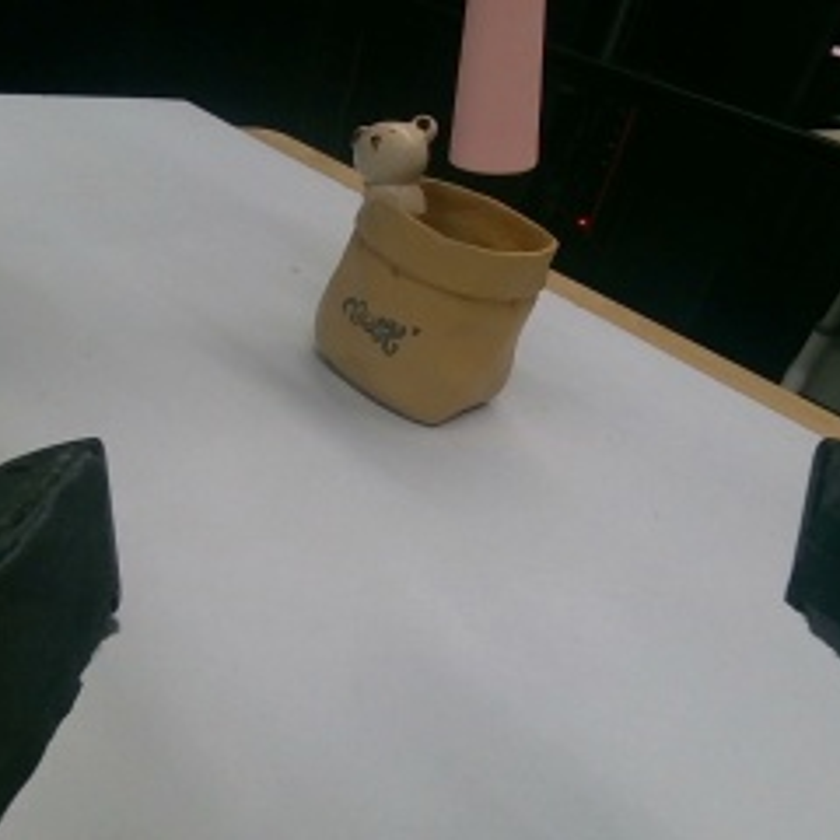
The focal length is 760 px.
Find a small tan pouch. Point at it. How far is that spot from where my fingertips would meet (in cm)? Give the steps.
Where the fingertips would meet: at (450, 464), depth ≈ 11.2 cm
Small tan pouch: at (435, 285), depth ≈ 27.7 cm
Ahead = object depth − fingertip depth = 27.7 − 11.2 = 16.5 cm
Right of the fingertips ≈ 0.8 cm
Down from the fingertips ≈ -5.5 cm
Total distance = √(ahead² + right² + down²) = √(16.5² + 0.8² + (-5.5)²) = 17.4 cm
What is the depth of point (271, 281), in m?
0.387
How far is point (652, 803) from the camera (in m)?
0.186
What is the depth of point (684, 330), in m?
1.784
